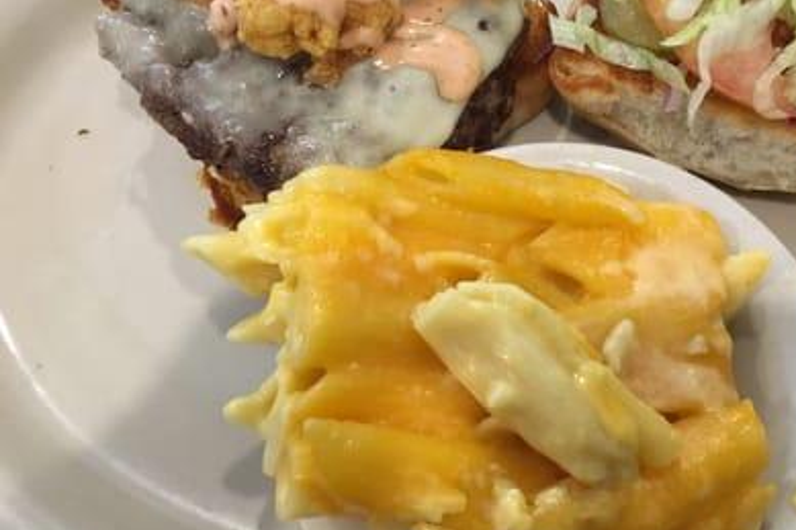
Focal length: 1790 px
The burger near (322, 11) is how far from the camera? Reply in plain English.
=> It's 421 millimeters away.
The burger patty near (258, 84) is how far from the camera? Reply in plain English.
=> It's 434 millimeters away.
The melted white cheese near (279, 89) is how far from the camera? Reply in plain English.
=> It's 433 millimeters away.
The sesame-free bun crust near (749, 131) is how far from the camera? Reply in plain English.
=> It's 449 millimeters away.
The point at (117, 424) is how far from the camera? Reply in plain English.
=> It's 424 millimeters away.
The point at (639, 224) is how far from the camera? Reply in plain English.
=> It's 368 millimeters away.
Tell me how far into the scene the point at (299, 502) sits, measured from the camera. Reply in plain English.
=> Maybe 341 millimeters.
